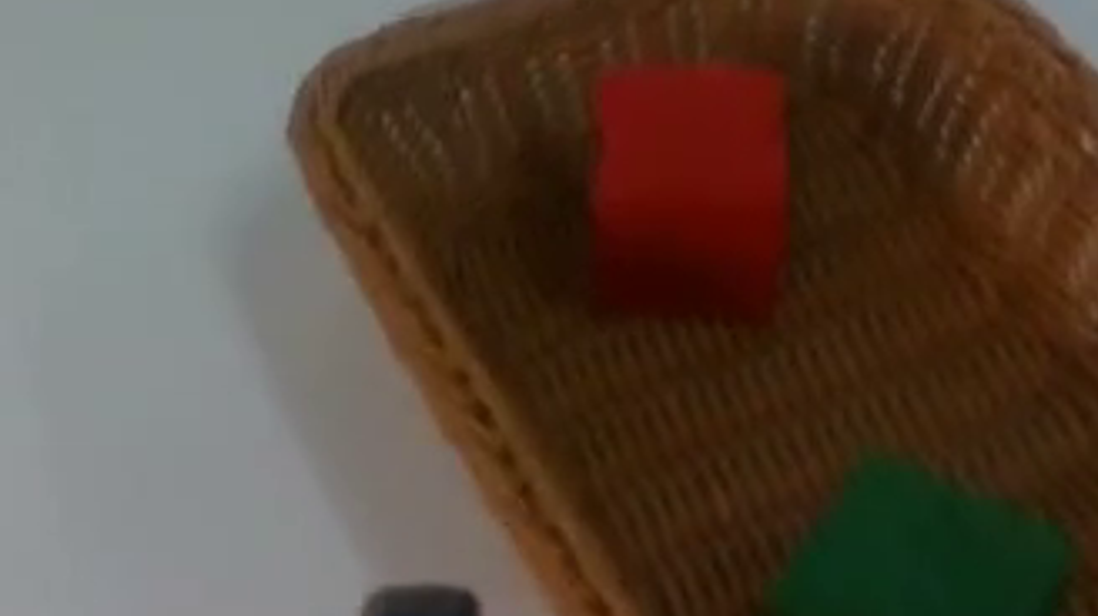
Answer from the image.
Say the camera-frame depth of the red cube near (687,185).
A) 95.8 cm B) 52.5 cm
B

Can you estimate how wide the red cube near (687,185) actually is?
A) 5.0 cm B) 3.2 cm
A

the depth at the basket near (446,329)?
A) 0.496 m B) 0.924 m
A

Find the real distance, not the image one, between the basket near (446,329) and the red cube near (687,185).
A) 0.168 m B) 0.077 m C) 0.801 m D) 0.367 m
B

